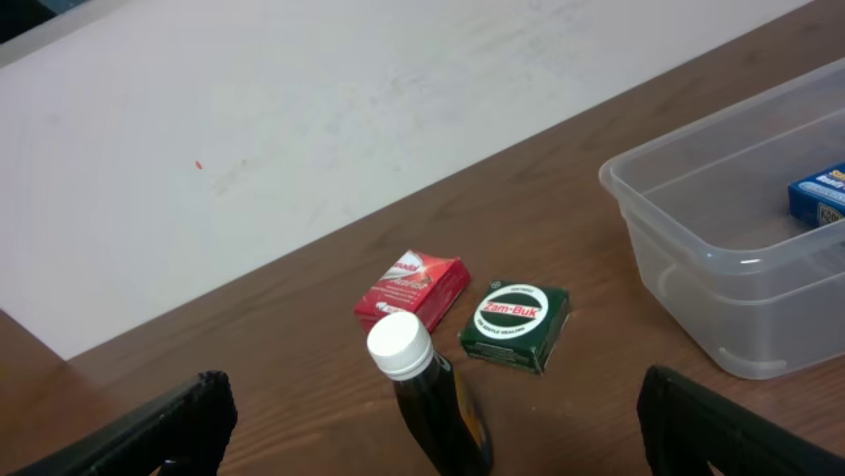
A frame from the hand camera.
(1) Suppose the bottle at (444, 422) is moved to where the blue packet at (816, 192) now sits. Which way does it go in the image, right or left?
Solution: right
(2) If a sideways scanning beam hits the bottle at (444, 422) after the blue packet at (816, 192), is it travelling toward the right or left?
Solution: left
